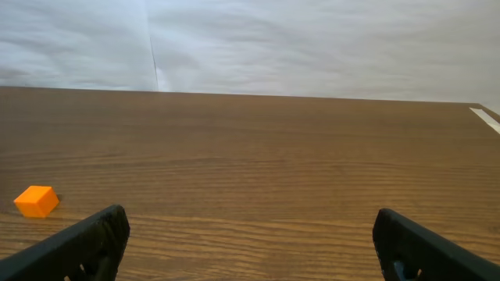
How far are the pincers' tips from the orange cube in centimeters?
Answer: Roughly 31.5 centimetres.
